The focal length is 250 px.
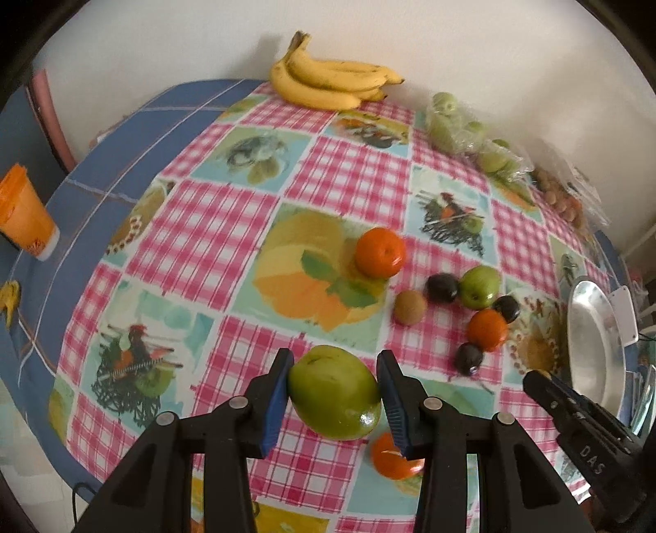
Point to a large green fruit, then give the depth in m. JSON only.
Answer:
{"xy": [334, 391], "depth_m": 0.092}

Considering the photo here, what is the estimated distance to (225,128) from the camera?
281 mm

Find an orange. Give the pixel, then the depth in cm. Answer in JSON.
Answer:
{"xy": [390, 458], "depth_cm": 12.8}

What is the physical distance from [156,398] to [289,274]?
0.488 feet

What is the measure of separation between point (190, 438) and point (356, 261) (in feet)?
0.552

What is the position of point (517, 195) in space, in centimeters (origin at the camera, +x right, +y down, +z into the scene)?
(29.9, -15.1, 30.7)

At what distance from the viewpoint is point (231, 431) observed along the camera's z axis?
61 millimetres

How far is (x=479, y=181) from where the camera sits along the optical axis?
0.296 metres

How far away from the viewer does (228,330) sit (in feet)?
0.581

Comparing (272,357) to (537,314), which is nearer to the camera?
(272,357)

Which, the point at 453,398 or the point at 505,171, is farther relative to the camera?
the point at 505,171

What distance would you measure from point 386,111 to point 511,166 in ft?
0.751

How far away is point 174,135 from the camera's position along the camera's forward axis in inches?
10.74

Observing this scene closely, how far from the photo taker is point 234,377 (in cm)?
16.3

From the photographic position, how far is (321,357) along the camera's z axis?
0.335 ft

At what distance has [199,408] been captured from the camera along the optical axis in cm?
14.9

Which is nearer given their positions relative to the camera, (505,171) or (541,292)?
(541,292)

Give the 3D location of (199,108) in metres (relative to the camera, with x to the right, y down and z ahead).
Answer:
(-0.234, -0.317, 0.312)

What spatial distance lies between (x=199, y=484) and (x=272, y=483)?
2.23 inches
